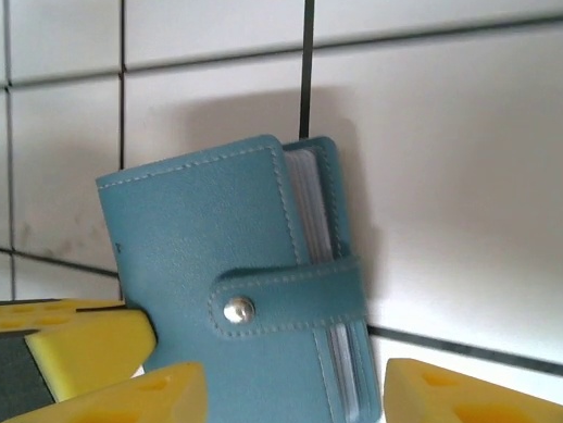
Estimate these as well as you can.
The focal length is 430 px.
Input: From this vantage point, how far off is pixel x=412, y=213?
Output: approx. 0.142 m
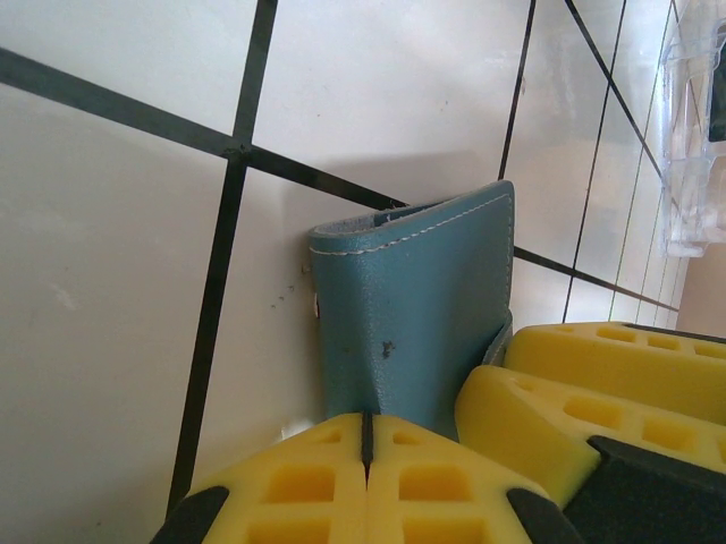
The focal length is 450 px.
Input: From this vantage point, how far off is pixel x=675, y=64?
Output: approx. 0.319 m
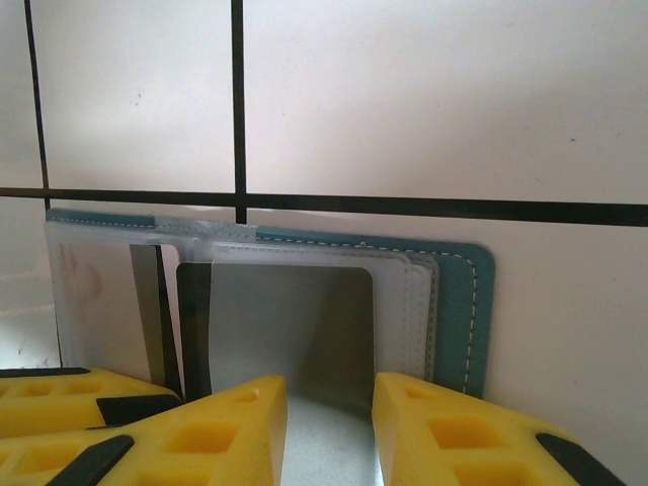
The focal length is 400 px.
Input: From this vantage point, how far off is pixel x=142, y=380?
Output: approx. 0.135 m
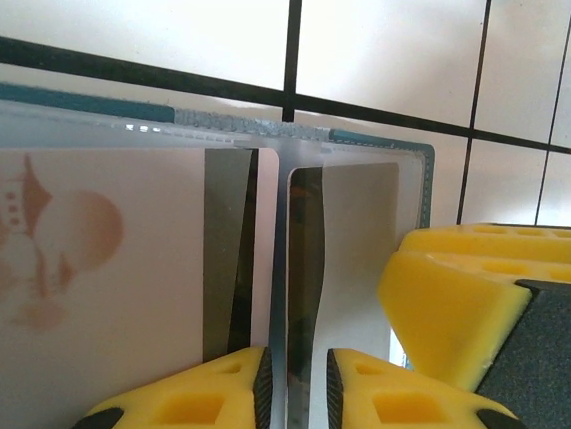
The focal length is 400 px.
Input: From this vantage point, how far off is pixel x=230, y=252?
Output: approx. 0.085 m
